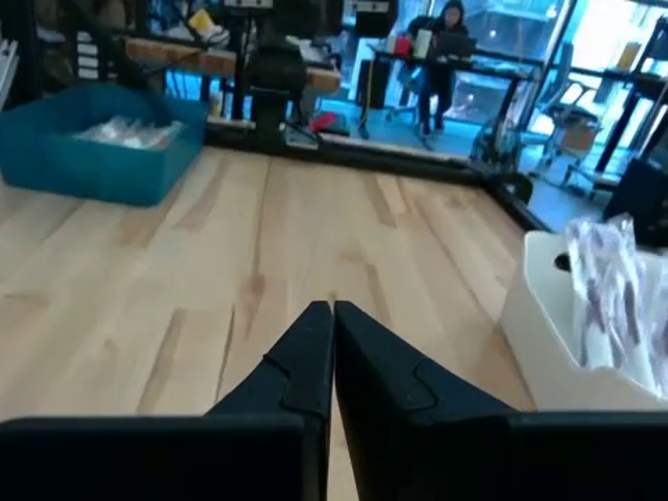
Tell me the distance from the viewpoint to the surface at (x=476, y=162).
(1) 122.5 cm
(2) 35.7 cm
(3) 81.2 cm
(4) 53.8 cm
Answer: (3)
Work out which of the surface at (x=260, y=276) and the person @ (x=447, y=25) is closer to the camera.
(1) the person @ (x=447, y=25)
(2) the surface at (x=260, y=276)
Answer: (2)
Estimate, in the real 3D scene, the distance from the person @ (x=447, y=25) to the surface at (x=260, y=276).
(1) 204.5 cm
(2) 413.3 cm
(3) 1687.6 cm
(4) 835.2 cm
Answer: (2)
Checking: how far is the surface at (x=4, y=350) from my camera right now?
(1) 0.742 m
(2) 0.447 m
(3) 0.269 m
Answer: (3)
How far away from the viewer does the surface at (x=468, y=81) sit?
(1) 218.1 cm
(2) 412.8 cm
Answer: (2)
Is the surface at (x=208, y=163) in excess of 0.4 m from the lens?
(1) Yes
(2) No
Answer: (1)
